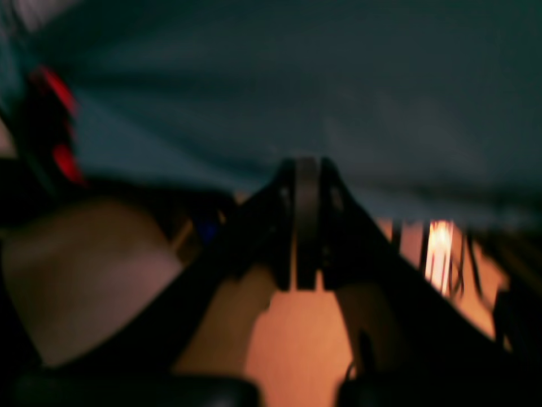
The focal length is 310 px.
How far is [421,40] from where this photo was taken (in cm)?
12.5

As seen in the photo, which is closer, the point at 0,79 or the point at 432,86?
the point at 432,86

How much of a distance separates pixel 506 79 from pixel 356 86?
0.202 feet

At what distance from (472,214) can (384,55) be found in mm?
83

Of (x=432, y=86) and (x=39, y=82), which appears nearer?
(x=432, y=86)

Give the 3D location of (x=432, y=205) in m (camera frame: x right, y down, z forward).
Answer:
(0.076, 0.001, 0.137)

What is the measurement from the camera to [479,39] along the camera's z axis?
0.384 feet

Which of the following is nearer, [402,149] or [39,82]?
[402,149]

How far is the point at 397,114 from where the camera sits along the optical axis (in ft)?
0.44

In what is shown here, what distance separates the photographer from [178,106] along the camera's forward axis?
0.578 feet

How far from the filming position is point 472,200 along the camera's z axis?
130 millimetres

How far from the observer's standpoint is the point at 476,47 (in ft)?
0.39

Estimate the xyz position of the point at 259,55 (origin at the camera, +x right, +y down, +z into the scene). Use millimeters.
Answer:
(-5, -73, 152)

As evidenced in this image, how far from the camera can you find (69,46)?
195 millimetres

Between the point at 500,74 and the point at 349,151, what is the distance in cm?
7.0

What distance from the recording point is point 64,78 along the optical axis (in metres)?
0.20

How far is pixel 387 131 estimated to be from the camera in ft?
0.45

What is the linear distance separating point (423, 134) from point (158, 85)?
0.14 metres

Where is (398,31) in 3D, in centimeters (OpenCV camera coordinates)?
(5.6, -7.4, 12.8)

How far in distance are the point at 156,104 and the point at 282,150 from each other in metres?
0.08

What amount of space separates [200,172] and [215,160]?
1.2 centimetres
